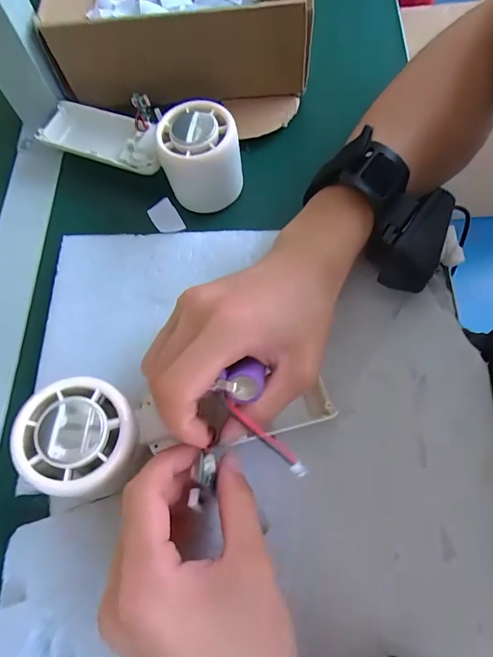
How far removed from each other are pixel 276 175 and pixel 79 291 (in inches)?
7.49

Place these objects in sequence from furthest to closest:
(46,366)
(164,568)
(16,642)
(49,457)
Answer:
(46,366) > (16,642) > (49,457) > (164,568)

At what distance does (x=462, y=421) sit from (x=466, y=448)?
15 mm

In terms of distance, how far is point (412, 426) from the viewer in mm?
235

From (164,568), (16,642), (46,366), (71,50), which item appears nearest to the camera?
(164,568)

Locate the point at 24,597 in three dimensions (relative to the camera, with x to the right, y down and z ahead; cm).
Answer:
(-12.0, 14.5, 21.6)

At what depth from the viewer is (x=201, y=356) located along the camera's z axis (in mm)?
175

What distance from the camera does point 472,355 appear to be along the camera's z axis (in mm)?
244

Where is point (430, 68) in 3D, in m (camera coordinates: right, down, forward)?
(0.128, -0.181, 0.279)

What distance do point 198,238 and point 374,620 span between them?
25.0 cm

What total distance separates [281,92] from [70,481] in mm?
329

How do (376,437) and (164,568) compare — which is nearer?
(164,568)

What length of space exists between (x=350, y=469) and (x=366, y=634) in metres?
0.079

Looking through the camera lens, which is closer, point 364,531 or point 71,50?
point 364,531

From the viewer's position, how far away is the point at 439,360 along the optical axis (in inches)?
9.70

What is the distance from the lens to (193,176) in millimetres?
277

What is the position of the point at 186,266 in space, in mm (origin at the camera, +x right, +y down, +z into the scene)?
(-42, -44, 281)

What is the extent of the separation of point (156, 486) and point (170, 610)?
4.6cm

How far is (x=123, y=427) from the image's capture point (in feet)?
0.648

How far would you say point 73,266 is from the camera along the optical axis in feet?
0.941

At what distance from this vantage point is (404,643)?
7.90 inches

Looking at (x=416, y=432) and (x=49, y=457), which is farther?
(x=416, y=432)

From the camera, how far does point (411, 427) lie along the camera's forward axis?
0.235 metres
